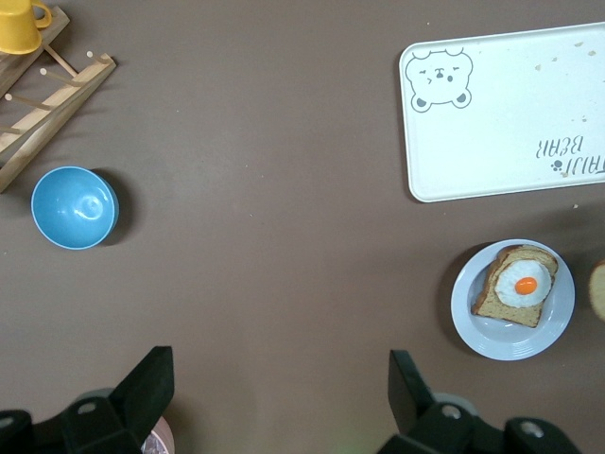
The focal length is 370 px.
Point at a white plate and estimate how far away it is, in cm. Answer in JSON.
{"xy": [498, 340], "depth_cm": 65.6}
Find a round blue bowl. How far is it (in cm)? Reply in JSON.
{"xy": [74, 202], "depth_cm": 62.9}
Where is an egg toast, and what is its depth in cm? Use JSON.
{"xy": [517, 288], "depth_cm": 61.9}
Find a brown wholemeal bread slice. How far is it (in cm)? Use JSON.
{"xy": [488, 305], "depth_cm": 64.1}
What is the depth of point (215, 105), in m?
0.626
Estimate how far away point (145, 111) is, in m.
0.626
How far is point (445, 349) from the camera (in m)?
0.682
